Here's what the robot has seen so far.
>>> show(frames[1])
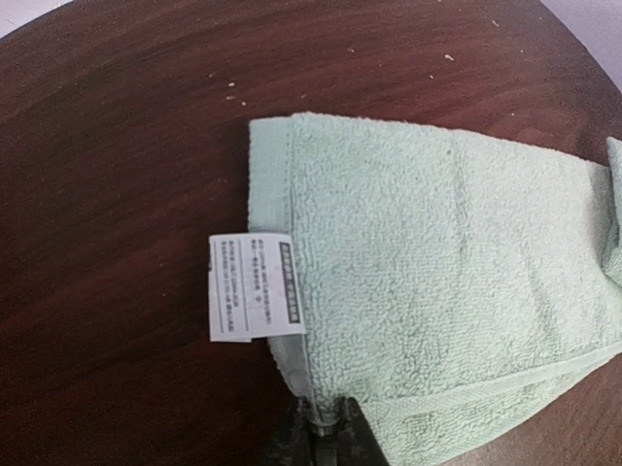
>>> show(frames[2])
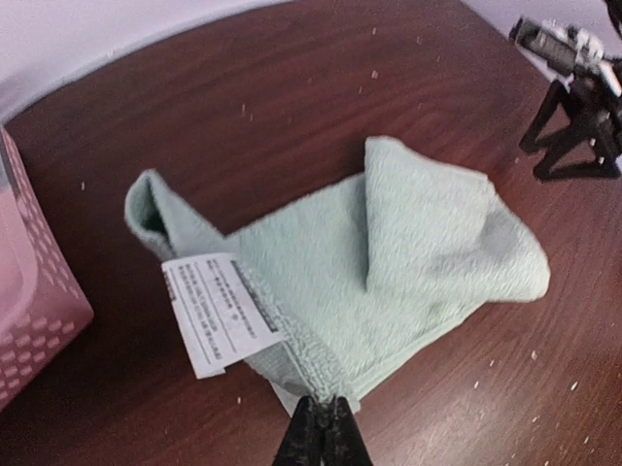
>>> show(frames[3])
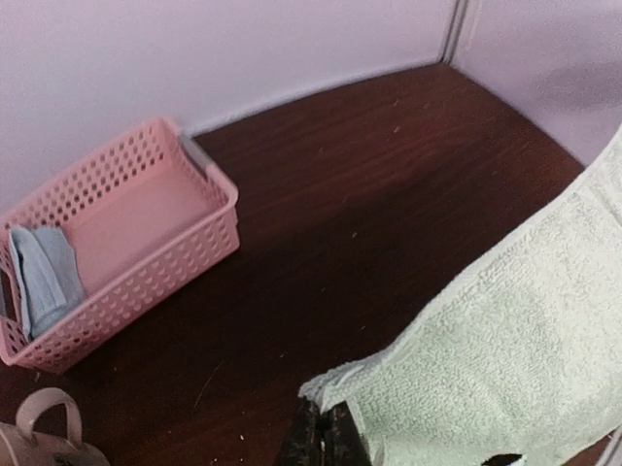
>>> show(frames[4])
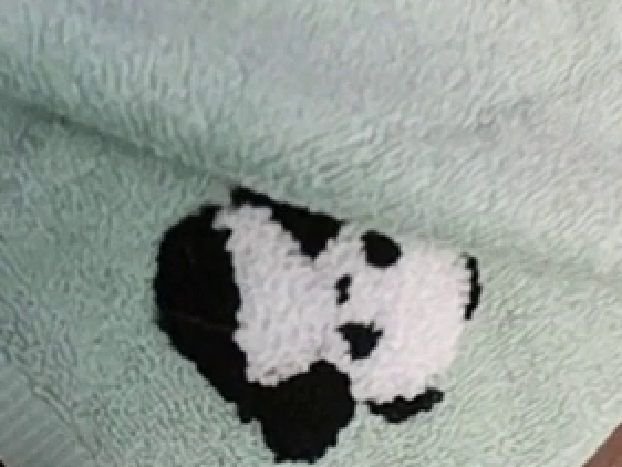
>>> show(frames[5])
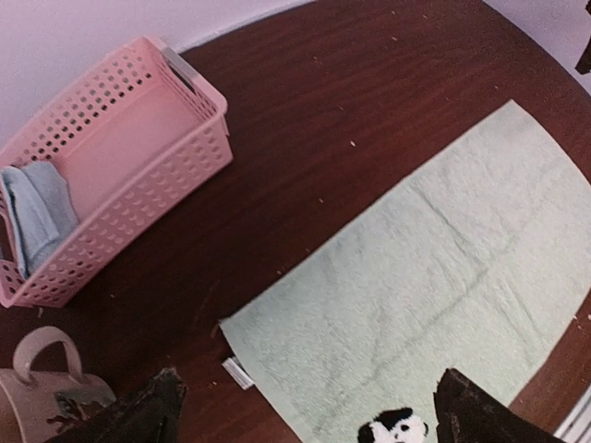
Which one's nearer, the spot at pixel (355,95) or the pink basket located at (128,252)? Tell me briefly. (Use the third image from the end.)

I'd say the pink basket located at (128,252).

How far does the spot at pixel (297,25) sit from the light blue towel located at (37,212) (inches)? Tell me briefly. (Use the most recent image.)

Estimated: 17.3 in.

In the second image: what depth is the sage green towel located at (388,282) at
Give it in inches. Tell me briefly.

Depth: 7.6 in.

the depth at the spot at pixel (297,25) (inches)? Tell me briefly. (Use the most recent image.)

Roughly 16.2 in.

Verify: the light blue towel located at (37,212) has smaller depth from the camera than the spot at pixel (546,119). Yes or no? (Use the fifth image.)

Yes.

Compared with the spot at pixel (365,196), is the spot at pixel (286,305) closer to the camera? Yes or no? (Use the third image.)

Yes.

